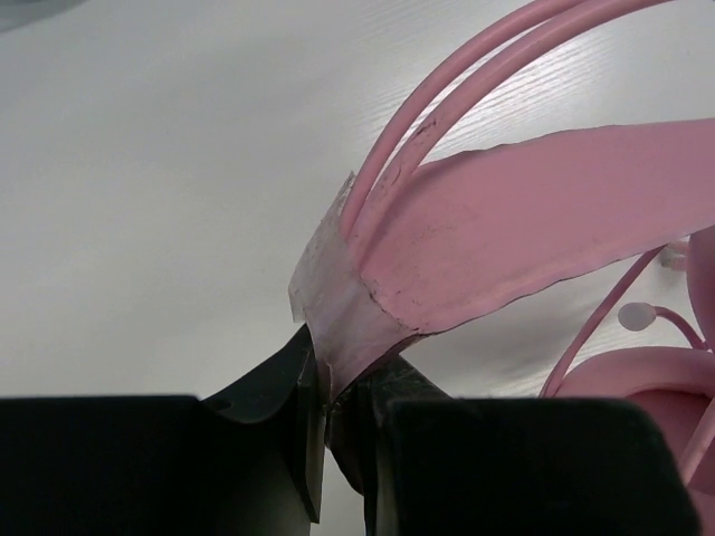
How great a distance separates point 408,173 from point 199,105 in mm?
276

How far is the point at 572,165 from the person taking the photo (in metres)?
0.099

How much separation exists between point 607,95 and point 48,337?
44.9 centimetres

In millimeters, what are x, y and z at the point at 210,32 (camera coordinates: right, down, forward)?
(-111, -179, 320)

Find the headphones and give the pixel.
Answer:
[502, 225]

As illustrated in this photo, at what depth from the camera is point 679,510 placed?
1.18 inches

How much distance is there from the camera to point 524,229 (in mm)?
96

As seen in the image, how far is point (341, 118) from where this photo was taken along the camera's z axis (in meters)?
0.312

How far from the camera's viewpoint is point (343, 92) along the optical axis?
31.2 centimetres

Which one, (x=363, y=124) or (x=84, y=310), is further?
(x=84, y=310)

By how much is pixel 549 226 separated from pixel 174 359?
306 millimetres

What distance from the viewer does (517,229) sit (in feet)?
0.314

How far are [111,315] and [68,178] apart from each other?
4.39 inches

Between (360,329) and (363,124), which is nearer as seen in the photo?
(360,329)

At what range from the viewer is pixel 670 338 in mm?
295

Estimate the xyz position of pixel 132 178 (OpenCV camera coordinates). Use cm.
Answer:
(-17.3, -7.3, 33.0)

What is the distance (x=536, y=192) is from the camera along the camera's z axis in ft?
0.324
